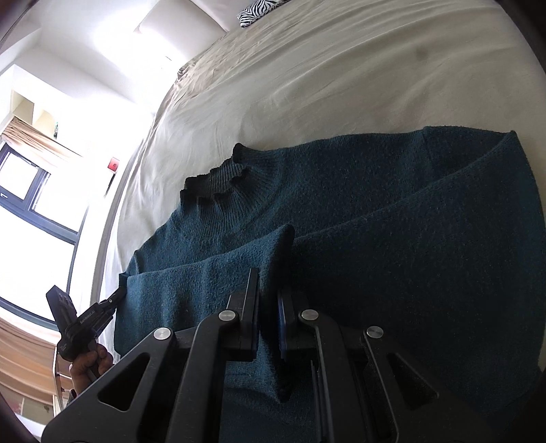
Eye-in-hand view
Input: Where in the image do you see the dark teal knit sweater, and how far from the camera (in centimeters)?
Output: (392,238), 11.0 cm
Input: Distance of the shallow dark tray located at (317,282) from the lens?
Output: I can't spot any shallow dark tray.
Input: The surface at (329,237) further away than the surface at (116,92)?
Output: no
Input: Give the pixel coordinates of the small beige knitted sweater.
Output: There isn't a small beige knitted sweater in this view.
